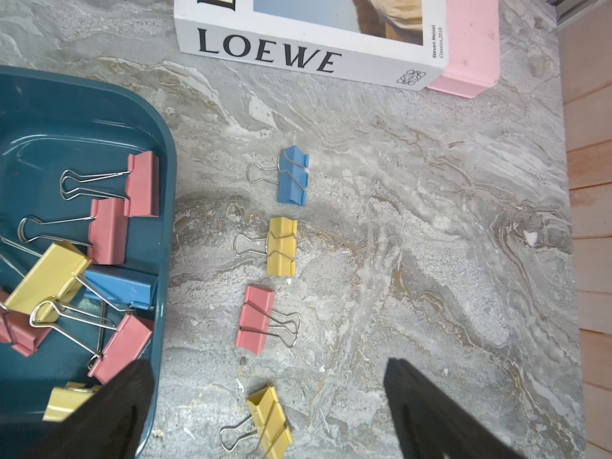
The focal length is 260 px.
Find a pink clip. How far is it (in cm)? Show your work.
Position in the image: (144, 182)
Opposite edges: (141, 153), (141, 216)
Apparent size = 216 - 153 = 63 px
Actual size ≈ 5.1 cm
Depth = focal length × actual size / apparent size = 260 × 5.1 / 63 = 21.0 cm
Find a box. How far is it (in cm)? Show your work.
Position in the image: (378, 42)
Opposite edges: (179, 45), (447, 45)
Apparent size = 447 - 179 = 268 px
Actual size ≈ 27.3 cm
Depth = focal length × actual size / apparent size = 260 × 27.3 / 268 = 26.5 cm
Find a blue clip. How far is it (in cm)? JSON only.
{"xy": [126, 287], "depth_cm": 20.8}
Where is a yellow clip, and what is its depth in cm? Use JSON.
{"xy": [49, 279], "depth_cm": 18.7}
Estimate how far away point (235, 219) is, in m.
0.250
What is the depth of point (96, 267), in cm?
20.6
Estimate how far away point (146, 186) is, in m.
0.216
